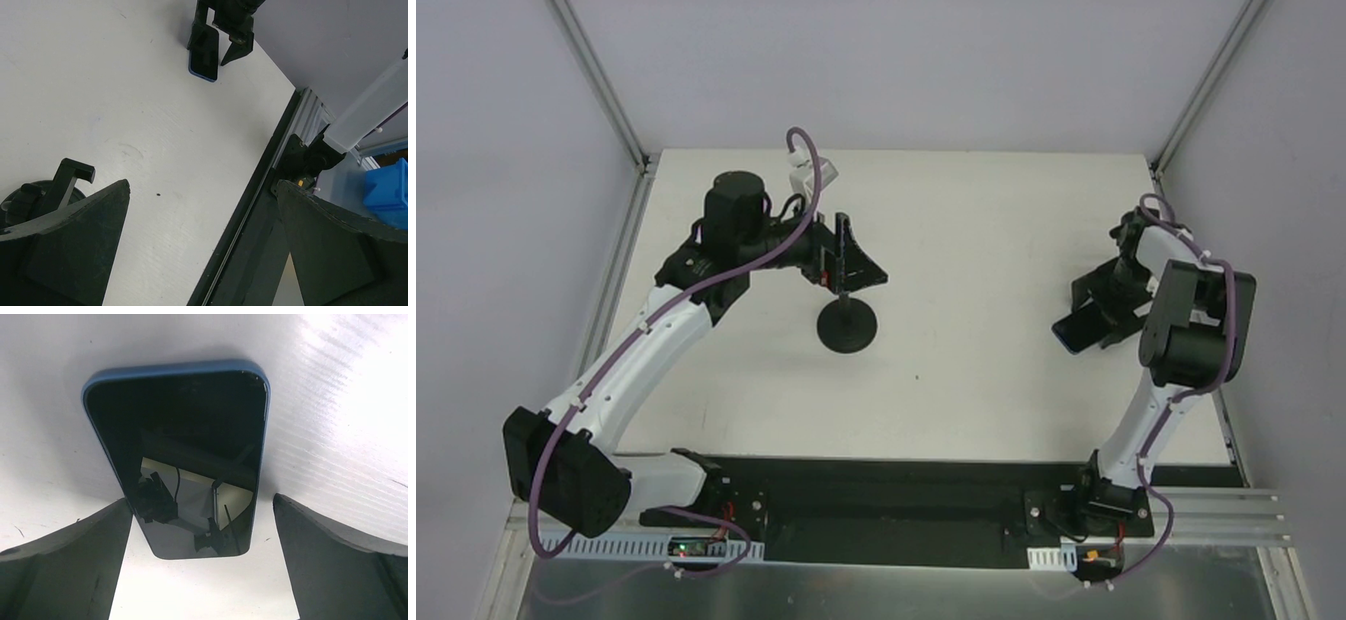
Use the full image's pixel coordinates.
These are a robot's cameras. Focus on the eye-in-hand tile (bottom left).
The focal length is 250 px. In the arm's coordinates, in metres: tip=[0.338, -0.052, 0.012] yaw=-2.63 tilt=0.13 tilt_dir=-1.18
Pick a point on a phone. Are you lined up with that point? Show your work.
Phone: pixel (182, 441)
Where the gripper would land: (202, 499)
Error right in the image ≈ -0.009 m
Error up in the image ≈ 0.049 m
Image right, in the arm's axes = (cos(yaw), sin(yaw)) = (cos(-2.63), sin(-2.63)) = (-0.872, -0.490)
Image up, in the arm's axes = (-sin(yaw), cos(yaw)) = (0.490, -0.872)
Move = error right × image right + error up × image up = -0.009 × (-0.872, -0.490) + 0.049 × (0.490, -0.872) = (0.032, -0.038) m
Goal = tip + move = (0.338, -0.052) + (0.032, -0.038) = (0.370, -0.090) m
Length of the move = √(0.032² + (-0.038)²) = 0.050 m
Lined up (within 0.02 m)? 0.050 ≥ 0.02, so no
